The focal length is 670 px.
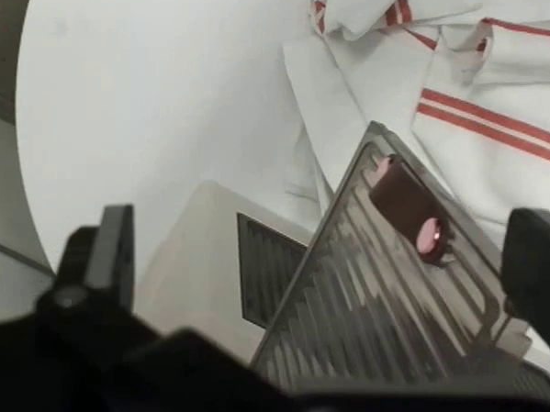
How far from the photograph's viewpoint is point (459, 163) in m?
0.68

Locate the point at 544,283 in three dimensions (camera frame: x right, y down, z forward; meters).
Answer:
(0.056, 0.016, 0.153)

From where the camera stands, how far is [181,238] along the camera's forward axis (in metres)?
0.69

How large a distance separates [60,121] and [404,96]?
14.32 inches

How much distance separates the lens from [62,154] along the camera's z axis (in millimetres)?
728

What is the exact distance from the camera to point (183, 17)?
682 millimetres

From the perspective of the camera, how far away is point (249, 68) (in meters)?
0.70

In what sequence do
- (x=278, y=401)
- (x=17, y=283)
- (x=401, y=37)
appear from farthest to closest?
1. (x=17, y=283)
2. (x=401, y=37)
3. (x=278, y=401)

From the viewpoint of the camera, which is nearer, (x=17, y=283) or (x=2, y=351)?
(x=2, y=351)

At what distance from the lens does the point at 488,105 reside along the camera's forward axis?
26.25 inches

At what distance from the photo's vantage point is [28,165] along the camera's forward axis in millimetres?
729

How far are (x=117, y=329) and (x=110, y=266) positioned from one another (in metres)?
0.02

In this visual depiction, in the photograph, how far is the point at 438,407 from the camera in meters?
0.10

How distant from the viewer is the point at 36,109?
708 mm

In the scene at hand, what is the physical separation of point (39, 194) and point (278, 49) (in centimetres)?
31.4

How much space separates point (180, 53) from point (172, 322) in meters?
0.30

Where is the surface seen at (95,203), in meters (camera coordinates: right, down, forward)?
(-0.205, -0.003, 0.751)

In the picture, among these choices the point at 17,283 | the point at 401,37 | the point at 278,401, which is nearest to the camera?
the point at 278,401

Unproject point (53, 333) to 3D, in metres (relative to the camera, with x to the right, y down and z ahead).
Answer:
(-0.036, 0.021, 0.107)

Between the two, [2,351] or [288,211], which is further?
[288,211]

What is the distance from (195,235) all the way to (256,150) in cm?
13.6

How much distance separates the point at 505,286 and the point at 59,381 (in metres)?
0.11

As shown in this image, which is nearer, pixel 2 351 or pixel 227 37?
pixel 2 351
